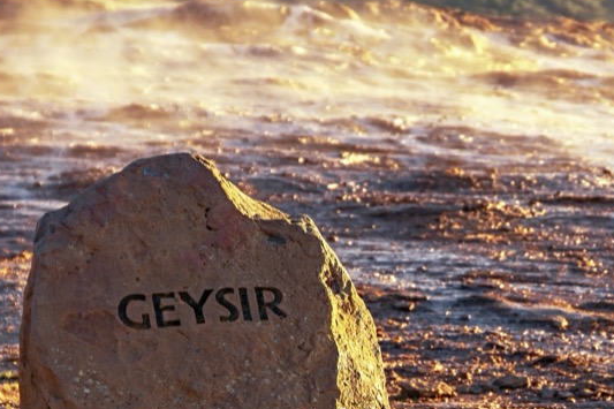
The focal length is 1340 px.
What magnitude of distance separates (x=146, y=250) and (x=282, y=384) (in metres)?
0.86

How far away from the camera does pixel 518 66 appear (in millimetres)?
33599

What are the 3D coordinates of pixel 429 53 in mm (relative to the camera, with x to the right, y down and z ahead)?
(3108, -3840, 34034)

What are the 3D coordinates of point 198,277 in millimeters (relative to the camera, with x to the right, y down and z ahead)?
(-489, 329, 6098)

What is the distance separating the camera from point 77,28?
33909mm

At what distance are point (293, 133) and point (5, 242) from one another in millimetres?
9134

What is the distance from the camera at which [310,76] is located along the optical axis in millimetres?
30386

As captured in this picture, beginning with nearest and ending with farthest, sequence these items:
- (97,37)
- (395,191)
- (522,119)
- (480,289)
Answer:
(480,289)
(395,191)
(522,119)
(97,37)

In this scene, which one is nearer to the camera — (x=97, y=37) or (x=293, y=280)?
(x=293, y=280)

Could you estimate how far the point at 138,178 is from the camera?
20.4 ft

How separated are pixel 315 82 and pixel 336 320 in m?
23.9

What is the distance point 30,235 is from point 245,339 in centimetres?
1102

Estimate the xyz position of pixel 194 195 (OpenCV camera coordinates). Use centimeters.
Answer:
(-52, -4, 622)

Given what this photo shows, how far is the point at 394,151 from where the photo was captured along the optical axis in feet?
76.2

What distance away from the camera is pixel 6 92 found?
2779 cm

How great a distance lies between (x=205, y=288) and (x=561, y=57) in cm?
3030

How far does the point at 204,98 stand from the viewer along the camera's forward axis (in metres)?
27.8

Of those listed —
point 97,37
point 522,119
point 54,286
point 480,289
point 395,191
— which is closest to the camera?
point 54,286

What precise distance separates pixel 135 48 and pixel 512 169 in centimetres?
1298

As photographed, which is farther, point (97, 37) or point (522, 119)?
point (97, 37)

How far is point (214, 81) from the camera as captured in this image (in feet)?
97.2

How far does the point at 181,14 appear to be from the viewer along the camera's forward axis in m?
35.0

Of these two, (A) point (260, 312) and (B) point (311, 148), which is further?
(B) point (311, 148)
